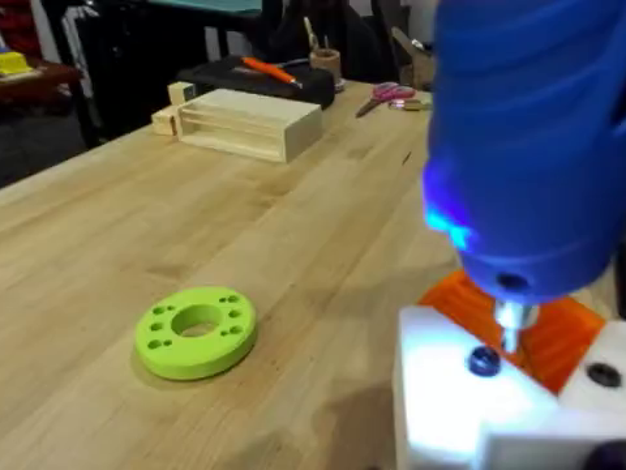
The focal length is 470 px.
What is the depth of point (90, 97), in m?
2.207
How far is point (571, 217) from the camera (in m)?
0.108
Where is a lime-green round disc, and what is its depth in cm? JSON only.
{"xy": [197, 332], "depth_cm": 38.1}
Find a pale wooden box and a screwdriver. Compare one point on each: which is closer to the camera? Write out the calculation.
Pale wooden box: at (238, 122), depth ≈ 67.8 cm
Screwdriver: at (536, 132), depth ≈ 9.8 cm
Comparison: 9.8 < 67.8
Closer: screwdriver
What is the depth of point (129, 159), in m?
0.656
